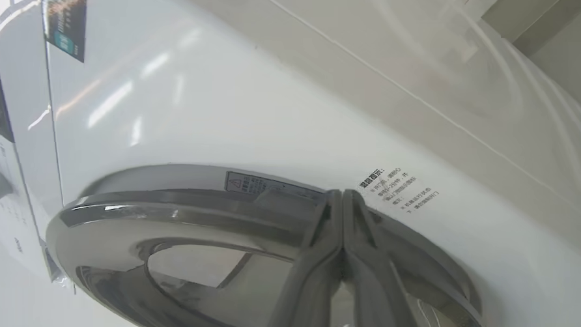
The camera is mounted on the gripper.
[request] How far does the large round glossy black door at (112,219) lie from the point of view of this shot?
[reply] 8.8 in
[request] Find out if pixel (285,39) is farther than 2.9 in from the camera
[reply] yep
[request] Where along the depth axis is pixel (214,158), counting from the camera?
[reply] 8.9 in
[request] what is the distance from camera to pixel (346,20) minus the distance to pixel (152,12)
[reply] 1.8 in
